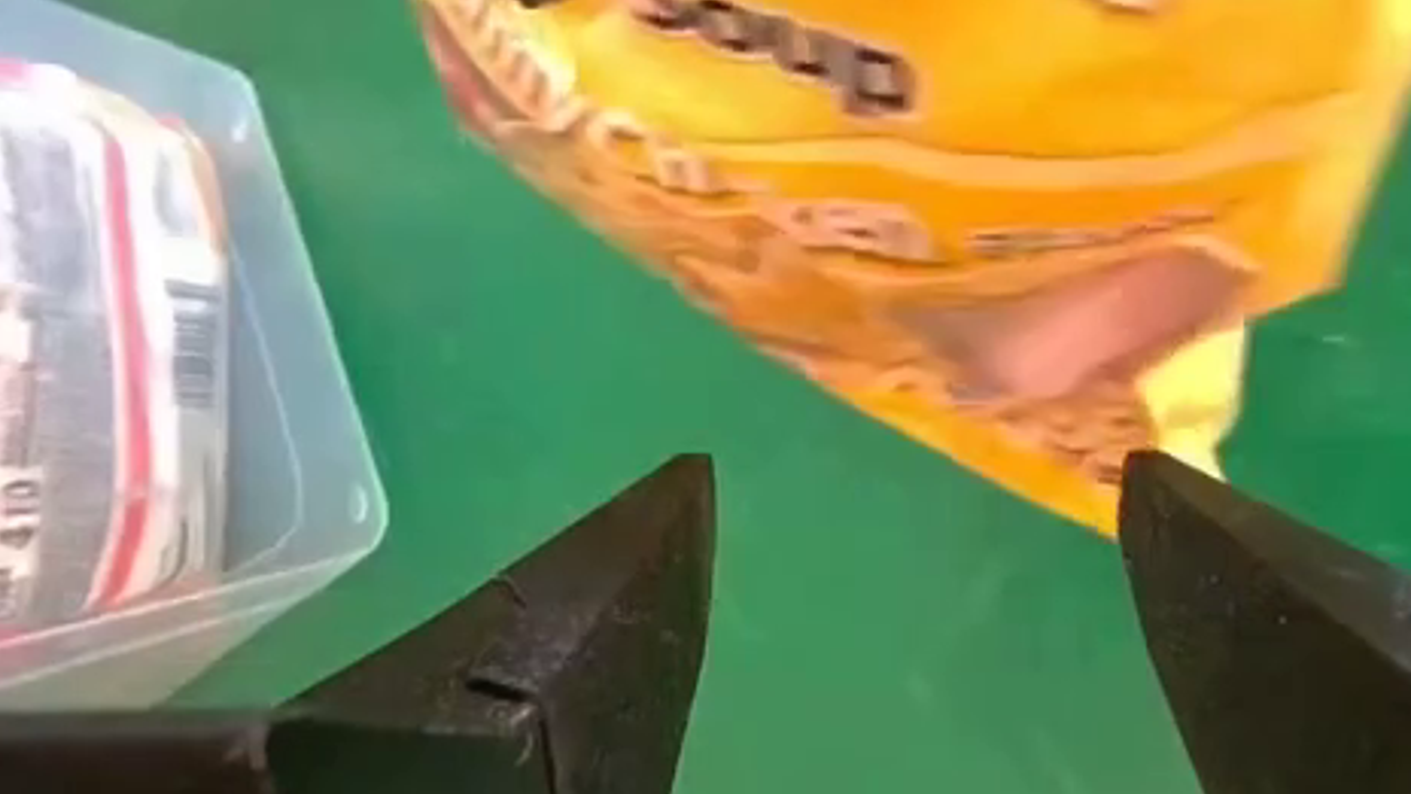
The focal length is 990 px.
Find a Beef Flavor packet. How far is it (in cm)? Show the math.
Position in the image: (53, 254)
Endpoints: (54, 68), (54, 622)
Size in pixels = 622 − 68 = 554 px
Real size ≈ 12.3 cm
Distance from the camera = focal length × real size / size in pixels = 990 × 12.3 / 554 = 22.0 cm
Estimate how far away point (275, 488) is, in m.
0.240
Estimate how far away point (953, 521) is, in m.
0.167
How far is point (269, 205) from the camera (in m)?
0.258
